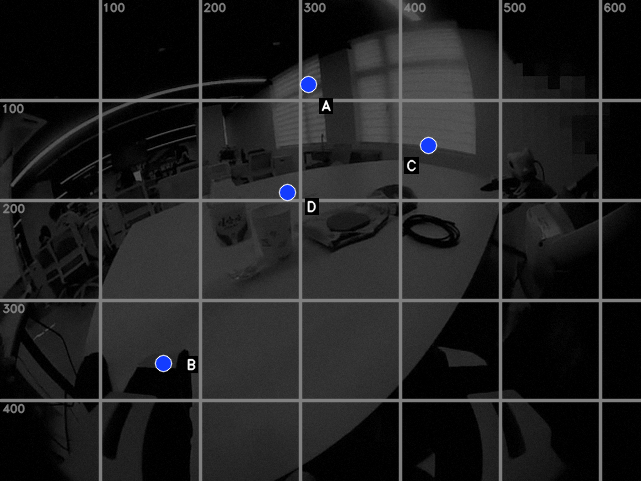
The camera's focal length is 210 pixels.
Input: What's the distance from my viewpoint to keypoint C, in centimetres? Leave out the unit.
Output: 202.8
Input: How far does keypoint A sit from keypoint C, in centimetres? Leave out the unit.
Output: 253.8
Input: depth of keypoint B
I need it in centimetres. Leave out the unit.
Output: 7.1
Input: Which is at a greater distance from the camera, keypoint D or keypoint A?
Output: keypoint A
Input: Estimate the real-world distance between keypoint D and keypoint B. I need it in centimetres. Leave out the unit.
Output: 77.2
